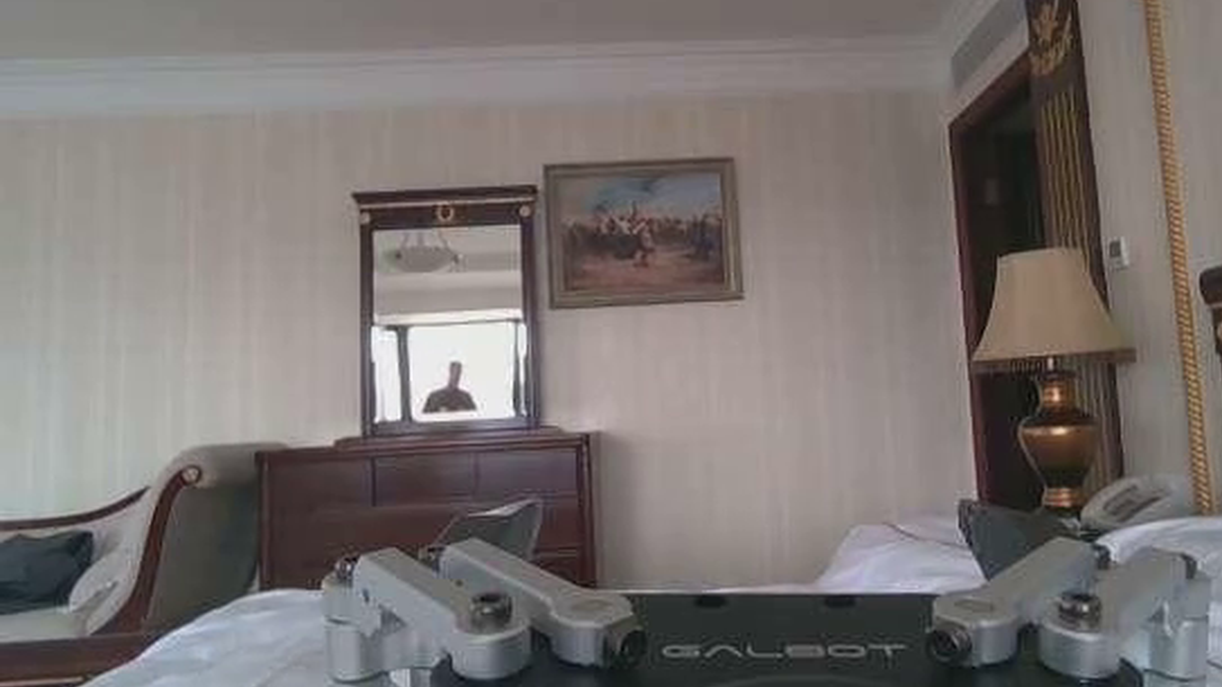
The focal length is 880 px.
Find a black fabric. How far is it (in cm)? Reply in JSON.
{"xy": [41, 568], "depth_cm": 290.4}
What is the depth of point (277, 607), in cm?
150.2
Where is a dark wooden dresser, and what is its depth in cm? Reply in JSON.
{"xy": [356, 494], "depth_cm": 305.0}
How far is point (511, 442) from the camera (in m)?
3.102
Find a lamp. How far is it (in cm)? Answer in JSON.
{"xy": [1047, 314], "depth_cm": 233.3}
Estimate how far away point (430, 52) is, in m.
3.689
